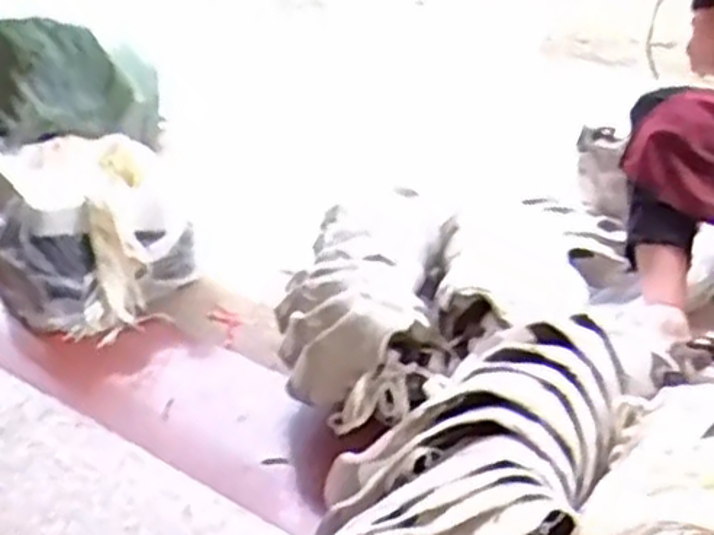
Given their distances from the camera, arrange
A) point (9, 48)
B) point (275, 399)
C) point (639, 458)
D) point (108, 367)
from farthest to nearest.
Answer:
point (9, 48) → point (108, 367) → point (275, 399) → point (639, 458)

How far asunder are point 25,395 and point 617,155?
1.134 metres

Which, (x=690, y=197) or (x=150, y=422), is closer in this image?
(x=150, y=422)

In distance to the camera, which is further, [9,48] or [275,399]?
[9,48]

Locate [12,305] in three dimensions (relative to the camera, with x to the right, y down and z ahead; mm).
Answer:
(-575, 63, 1600)

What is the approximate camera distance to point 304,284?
1235mm

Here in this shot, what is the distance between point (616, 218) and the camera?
1.891 metres

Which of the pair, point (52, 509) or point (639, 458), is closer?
point (639, 458)

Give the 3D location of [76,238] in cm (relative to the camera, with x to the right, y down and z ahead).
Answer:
(-44.0, -4.6, 149.5)

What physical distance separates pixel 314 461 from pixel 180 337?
1.300 ft

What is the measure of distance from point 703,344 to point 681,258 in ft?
1.351

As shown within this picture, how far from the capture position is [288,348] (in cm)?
124.0

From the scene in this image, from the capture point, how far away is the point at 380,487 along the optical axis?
0.849 m

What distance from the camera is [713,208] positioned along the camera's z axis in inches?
60.67

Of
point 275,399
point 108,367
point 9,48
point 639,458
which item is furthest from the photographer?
point 9,48

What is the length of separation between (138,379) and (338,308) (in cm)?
40.6

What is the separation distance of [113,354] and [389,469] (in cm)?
73.7

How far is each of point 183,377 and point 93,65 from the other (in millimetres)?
717

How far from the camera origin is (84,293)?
59.24 inches

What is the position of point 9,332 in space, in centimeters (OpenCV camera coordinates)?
(-56.0, 10.5, 154.6)

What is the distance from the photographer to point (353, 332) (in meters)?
1.129

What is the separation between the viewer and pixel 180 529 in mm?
1112

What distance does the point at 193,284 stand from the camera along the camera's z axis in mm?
1566
